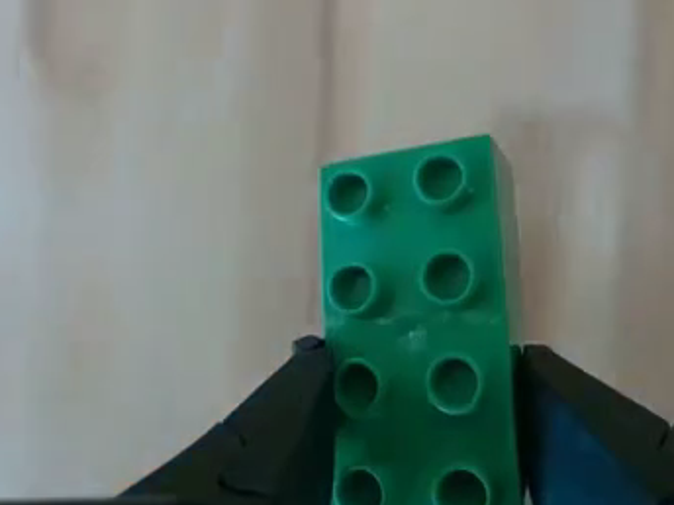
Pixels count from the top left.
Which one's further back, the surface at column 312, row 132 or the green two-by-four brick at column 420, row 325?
the surface at column 312, row 132
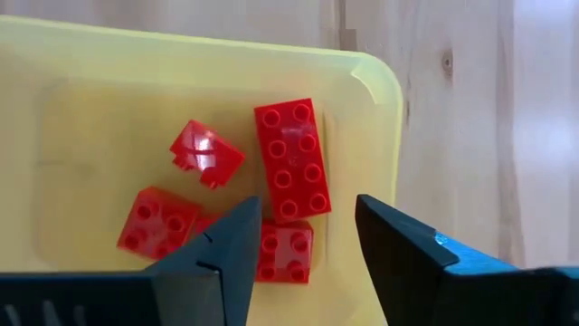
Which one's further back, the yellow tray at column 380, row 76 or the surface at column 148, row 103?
the surface at column 148, row 103
